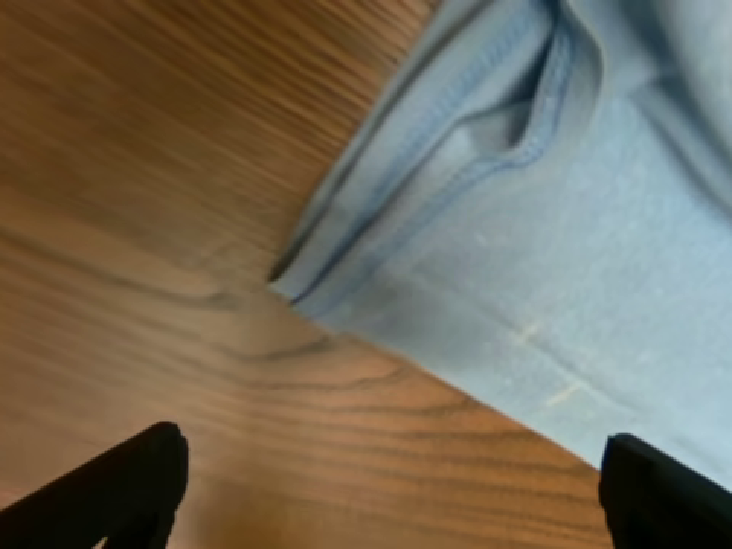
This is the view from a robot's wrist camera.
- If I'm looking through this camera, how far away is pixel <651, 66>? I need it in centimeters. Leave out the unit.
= 14.3
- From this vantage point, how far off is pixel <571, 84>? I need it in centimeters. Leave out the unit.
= 14.5
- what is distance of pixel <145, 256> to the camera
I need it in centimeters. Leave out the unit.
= 16.5
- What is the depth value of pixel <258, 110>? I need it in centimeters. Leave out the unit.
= 14.8
